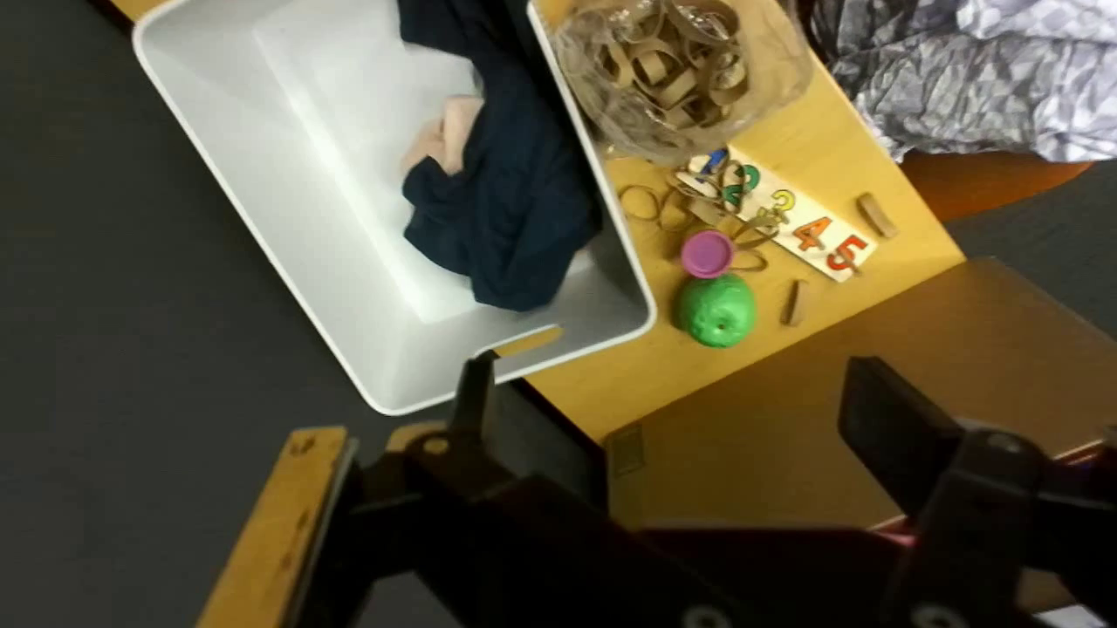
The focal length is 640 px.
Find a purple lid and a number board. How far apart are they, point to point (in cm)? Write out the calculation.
Purple lid: pixel (708, 253), depth ≈ 63.1 cm
Number board: pixel (802, 223), depth ≈ 65.6 cm
Gap in the image plane ≈ 10.8 cm
Depth gap = 65.6 - 63.1 = 2.5 cm
Total distance = √(gap in the image plane² + depth gap²) = √(10.8² + 2.5²) = 11.1 cm
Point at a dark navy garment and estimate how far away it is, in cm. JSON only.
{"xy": [524, 201], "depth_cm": 52.9}
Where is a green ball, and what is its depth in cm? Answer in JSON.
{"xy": [718, 311], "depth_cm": 64.1}
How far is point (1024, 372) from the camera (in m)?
0.533
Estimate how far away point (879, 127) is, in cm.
67.6
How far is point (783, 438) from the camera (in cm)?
63.3
